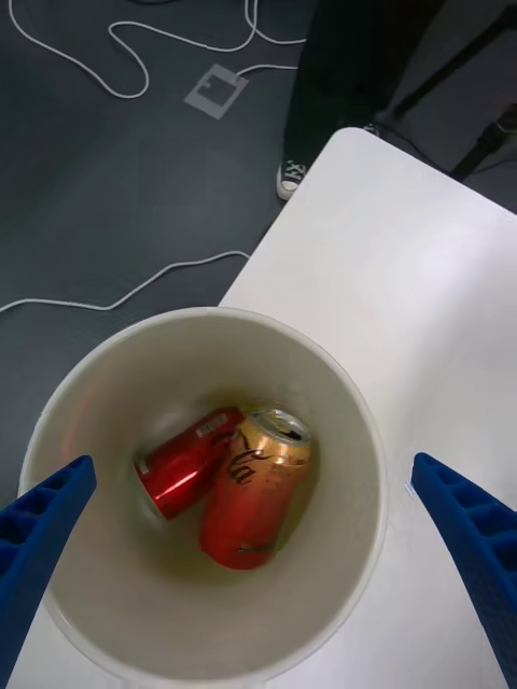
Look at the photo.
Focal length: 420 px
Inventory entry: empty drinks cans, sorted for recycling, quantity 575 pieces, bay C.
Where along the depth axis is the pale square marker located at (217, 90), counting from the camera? About 1661 millimeters.
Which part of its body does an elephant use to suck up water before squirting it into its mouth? An elephant uses its trunk to suck up water.
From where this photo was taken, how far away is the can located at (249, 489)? About 334 millimeters.
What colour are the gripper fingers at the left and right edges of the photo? Dark blue
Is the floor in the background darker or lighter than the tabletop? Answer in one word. Darker
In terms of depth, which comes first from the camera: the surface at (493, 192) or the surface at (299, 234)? The surface at (299, 234).
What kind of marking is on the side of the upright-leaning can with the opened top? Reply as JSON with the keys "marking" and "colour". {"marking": "cursive lettering", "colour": "black"}
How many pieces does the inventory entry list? The entry lists 575 pieces.
